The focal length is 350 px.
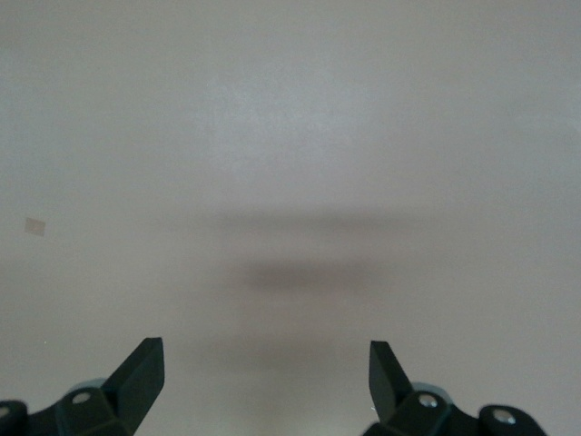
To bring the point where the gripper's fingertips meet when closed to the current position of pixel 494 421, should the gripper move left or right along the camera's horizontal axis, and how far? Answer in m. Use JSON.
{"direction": "right", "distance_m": 0.065}

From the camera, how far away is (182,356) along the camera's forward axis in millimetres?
576

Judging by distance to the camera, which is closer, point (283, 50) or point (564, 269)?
point (283, 50)

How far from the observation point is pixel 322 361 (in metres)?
0.578

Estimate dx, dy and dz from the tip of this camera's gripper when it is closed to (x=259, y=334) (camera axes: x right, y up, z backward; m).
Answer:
(-0.044, -0.128, -0.406)

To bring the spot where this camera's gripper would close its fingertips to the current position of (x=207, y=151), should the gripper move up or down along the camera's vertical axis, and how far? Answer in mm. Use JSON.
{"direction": "up", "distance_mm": 161}

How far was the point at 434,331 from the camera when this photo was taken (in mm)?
571

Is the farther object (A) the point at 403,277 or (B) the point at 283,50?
(A) the point at 403,277

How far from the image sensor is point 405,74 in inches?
19.92

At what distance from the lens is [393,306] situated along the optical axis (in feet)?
1.848

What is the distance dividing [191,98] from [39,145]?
0.789 ft

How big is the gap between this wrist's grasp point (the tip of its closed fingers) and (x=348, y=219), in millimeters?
393

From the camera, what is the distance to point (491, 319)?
1.861ft

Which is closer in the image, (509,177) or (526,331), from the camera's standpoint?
(509,177)

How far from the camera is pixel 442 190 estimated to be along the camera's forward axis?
534 mm

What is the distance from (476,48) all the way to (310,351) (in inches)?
20.66

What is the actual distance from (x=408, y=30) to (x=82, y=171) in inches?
20.54

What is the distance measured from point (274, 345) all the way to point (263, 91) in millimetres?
398

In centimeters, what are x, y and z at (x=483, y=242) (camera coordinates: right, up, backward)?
(29.9, -3.7, -54.7)

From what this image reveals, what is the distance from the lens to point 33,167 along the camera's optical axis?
1.727ft

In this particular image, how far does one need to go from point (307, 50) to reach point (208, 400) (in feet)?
1.895

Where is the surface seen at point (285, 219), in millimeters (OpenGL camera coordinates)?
(-11, 0, -539)

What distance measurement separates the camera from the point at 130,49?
0.500 metres

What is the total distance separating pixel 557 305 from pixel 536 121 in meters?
0.297

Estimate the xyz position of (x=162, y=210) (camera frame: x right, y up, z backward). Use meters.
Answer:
(-0.199, 0.014, -0.537)
